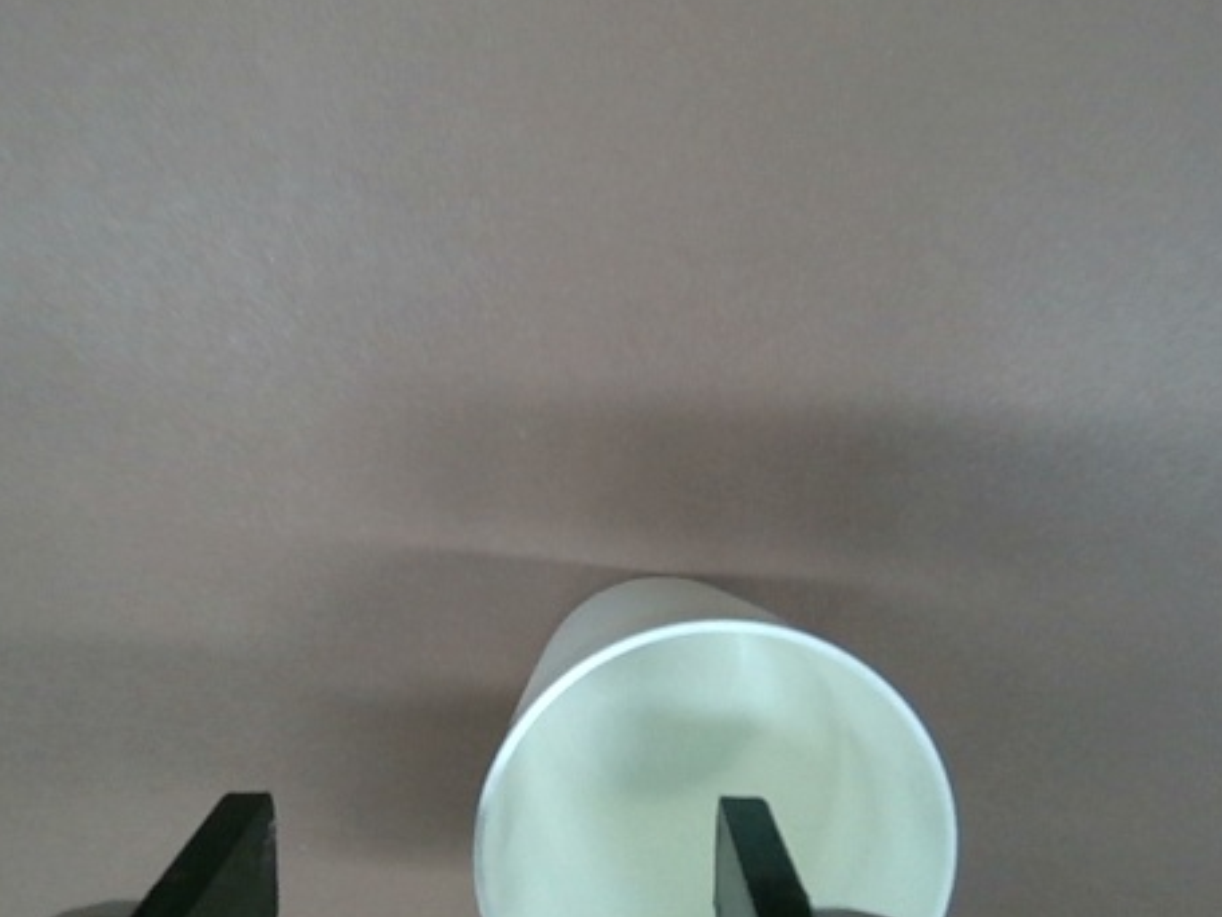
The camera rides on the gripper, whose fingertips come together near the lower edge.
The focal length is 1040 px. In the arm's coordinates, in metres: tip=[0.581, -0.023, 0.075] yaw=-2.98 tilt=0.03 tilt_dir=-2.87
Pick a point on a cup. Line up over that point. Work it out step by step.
Cup: at (671, 698)
Spot straight below the gripper: (493, 862)
Gap right in the picture ≈ 0.039 m
Gap up in the picture ≈ 0.005 m
Picture right, in the arm's axes = (cos(yaw), sin(yaw)) = (cos(-2.98), sin(-2.98)) = (-0.987, -0.161)
Picture up, in the arm's axes = (-sin(yaw), cos(yaw)) = (0.161, -0.987)
Move = gap right × picture right + gap up × picture up = 0.039 × (-0.987, -0.161) + 0.005 × (0.161, -0.987) = (-0.038, -0.011) m
Goal = tip + move = (0.581, -0.023) + (-0.038, -0.011) = (0.543, -0.034) m
Distance to move = √((-0.038)² + (-0.011)²) = 0.040 m
Lined up before the move (within 0.02 m)? 0.040 ≥ 0.02, so no
